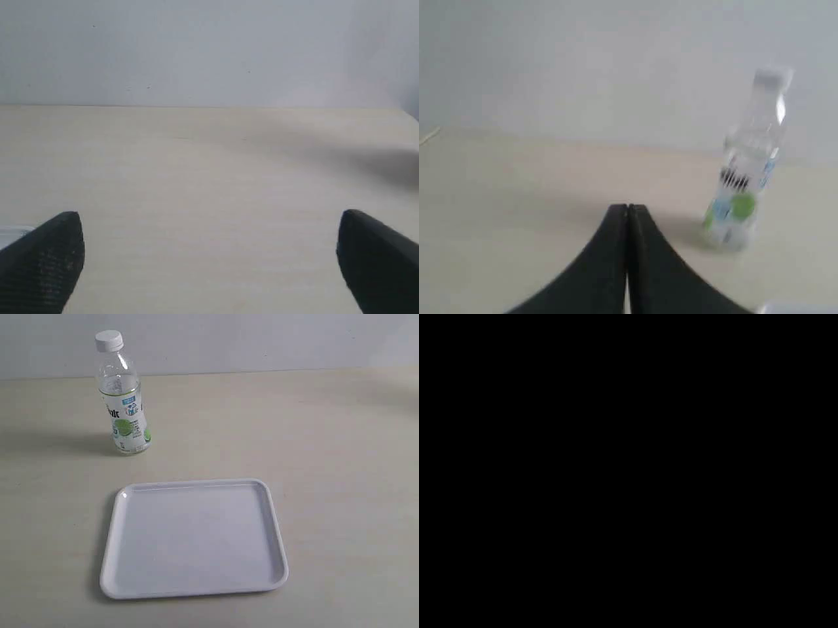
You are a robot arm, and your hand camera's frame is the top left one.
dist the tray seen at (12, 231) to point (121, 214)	11.7 centimetres.
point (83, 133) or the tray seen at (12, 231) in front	The tray seen at (12, 231).
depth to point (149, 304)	29.8 centimetres.
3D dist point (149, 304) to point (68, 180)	23.5 centimetres.
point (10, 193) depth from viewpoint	42.9 centimetres.
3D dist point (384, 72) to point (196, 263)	55.3 centimetres.
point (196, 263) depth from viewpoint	33.9 centimetres.
